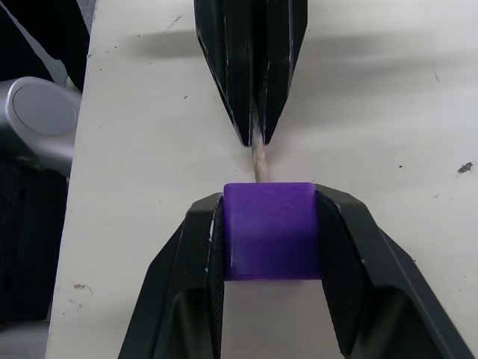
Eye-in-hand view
Input: What gripper opening do I need for the purple block located at (271, 220)?
Output: 2.6 centimeters
Input: How far is the purple block located at (271, 220) from where the picture was taken?
Output: 8.3 centimeters
